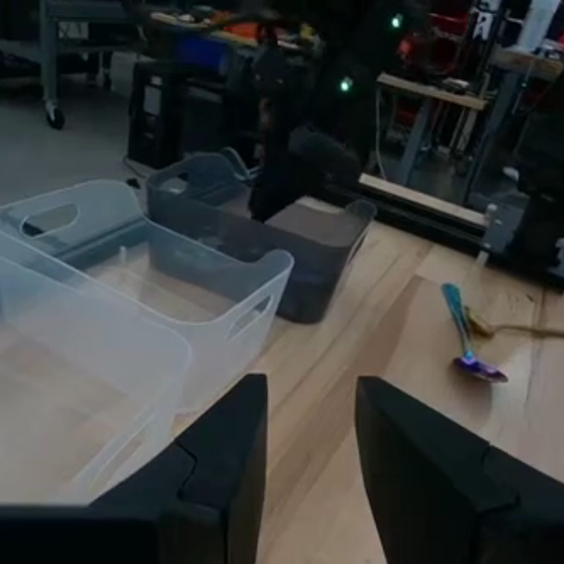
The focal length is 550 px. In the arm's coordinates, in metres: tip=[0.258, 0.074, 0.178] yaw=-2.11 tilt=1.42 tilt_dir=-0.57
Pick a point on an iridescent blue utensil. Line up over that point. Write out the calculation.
Iridescent blue utensil: pixel (464, 363)
Spot straight below the gripper: below the image
Error right in the image: about 0.190 m
Error up in the image: about 0.296 m
Image right, in the arm's axes = (cos(yaw), sin(yaw)) = (cos(-2.11), sin(-2.11)) = (-0.513, -0.858)
Image up, in the arm's axes = (-sin(yaw), cos(yaw)) = (0.858, -0.513)
Move = error right * image right + error up * image up = 0.190 * (-0.513, -0.858) + 0.296 * (0.858, -0.513) = (0.156, -0.315) m
New position = tip + move = (0.258, 0.074) + (0.156, -0.315) = (0.414, -0.241) m
Distance to move = sqrt(0.156^2 + (-0.315)^2) = 0.352 m
Lined up already (within 0.02 m)? 0.352 >= 0.02, so no
